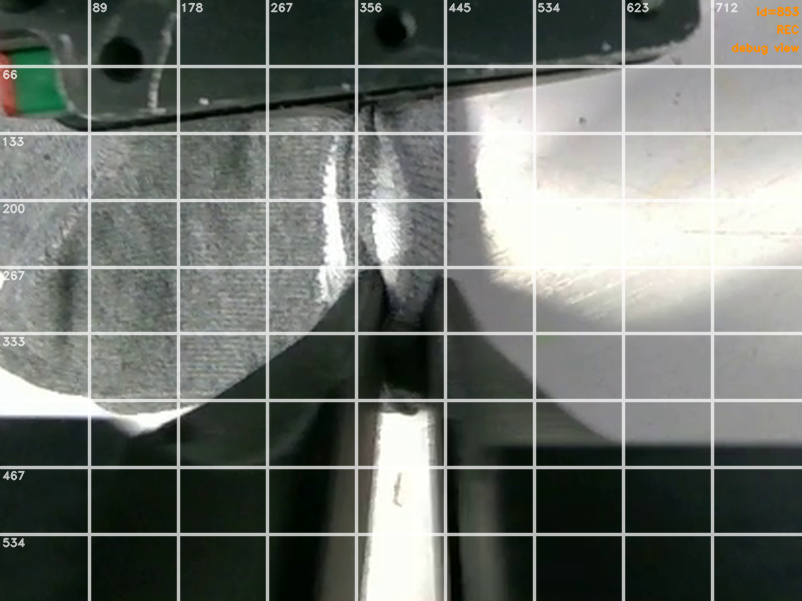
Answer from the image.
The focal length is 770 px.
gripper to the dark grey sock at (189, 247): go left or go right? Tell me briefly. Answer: Easy: left.
